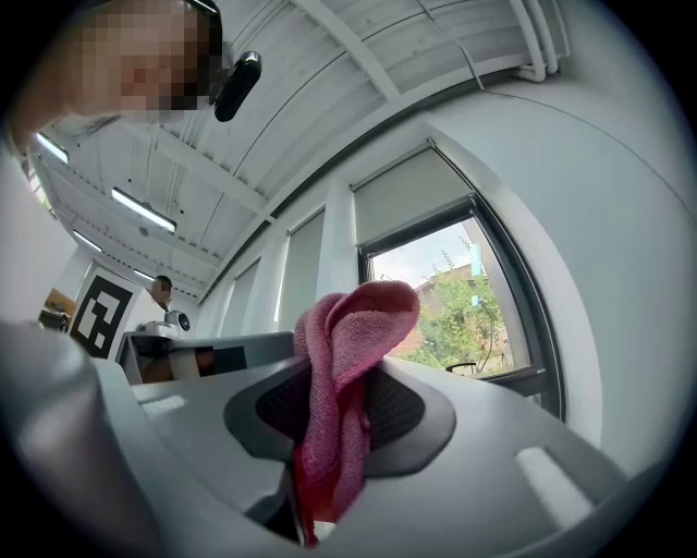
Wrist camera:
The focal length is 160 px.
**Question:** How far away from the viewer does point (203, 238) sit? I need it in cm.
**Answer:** 226.6 cm

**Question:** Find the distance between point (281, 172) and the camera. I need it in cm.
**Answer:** 150.1 cm

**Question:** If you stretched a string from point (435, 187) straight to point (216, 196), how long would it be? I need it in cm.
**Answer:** 237.3 cm

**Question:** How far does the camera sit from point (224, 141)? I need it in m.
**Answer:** 1.107 m

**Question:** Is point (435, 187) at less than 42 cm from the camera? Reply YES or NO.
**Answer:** NO

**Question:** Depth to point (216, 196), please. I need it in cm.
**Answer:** 163.9 cm

